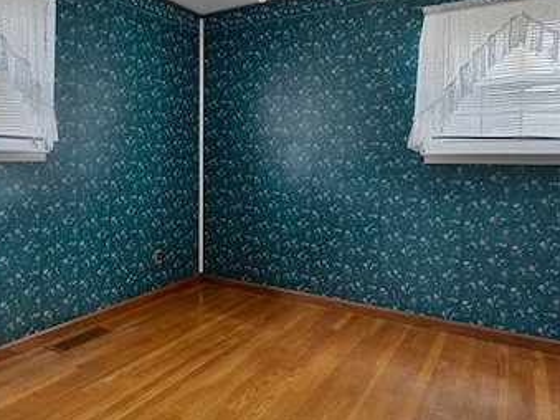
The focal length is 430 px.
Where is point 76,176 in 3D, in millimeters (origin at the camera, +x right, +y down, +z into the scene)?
(-1428, -243, 2854)

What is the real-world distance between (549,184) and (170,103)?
2.85 meters

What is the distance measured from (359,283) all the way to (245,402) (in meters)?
1.52

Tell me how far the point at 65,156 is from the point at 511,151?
9.49 feet

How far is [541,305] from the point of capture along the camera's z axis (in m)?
2.89

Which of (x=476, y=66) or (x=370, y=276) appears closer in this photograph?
(x=476, y=66)

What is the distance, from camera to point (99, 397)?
2.14 meters

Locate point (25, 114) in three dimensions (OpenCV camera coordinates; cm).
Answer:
(-155, -58, 242)

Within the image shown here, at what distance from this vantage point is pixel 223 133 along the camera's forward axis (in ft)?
12.8

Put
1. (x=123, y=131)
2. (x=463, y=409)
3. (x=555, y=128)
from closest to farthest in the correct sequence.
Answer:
(x=463, y=409) < (x=555, y=128) < (x=123, y=131)

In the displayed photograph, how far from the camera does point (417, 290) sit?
3.22 metres

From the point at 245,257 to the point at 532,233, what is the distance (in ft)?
7.21

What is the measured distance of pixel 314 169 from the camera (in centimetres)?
352

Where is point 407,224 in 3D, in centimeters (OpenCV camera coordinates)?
(90, 8, 321)

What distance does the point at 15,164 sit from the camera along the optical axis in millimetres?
2450

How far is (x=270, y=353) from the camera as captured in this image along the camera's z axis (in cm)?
274

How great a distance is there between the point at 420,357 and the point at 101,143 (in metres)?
2.58

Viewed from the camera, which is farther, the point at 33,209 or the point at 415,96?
the point at 415,96

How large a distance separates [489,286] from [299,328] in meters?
1.30

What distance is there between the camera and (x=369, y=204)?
333 cm

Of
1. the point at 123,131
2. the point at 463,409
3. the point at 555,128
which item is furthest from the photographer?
the point at 123,131

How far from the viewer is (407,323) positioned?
327cm

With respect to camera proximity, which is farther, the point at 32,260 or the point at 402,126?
the point at 402,126
